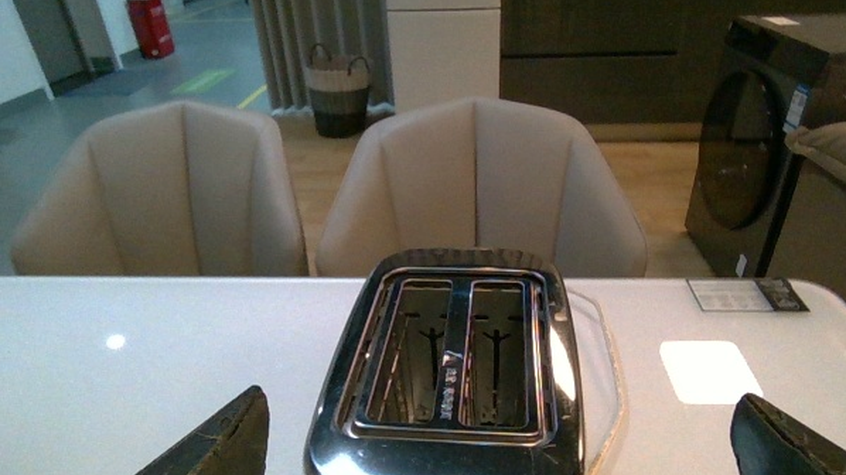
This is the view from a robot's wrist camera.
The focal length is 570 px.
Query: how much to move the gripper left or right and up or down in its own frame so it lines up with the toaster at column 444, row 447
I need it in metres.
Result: The gripper should go 0.013 metres left and 0.152 metres down.
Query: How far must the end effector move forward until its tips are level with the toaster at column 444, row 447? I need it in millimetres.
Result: Approx. 136 millimetres.
